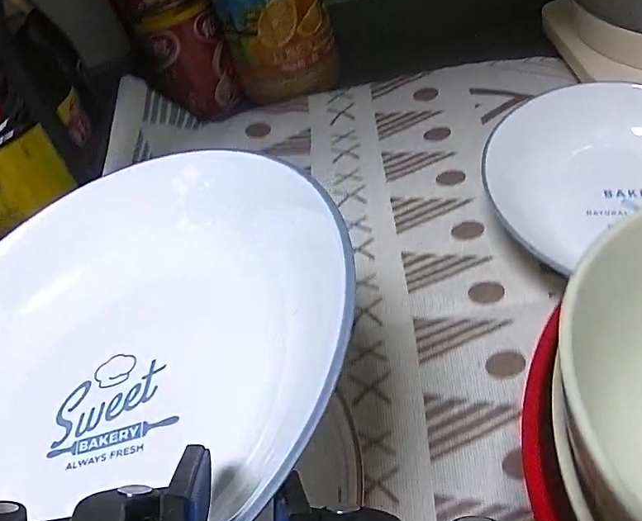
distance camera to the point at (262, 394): 16.0 cm
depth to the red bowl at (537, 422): 15.4 cm
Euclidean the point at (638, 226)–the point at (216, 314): 13.3 cm
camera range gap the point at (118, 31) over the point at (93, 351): 26.8 cm
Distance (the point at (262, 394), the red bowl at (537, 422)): 7.5 cm
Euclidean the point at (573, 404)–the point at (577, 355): 2.1 cm
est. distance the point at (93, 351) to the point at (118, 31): 35.8 cm
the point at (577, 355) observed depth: 14.1 cm
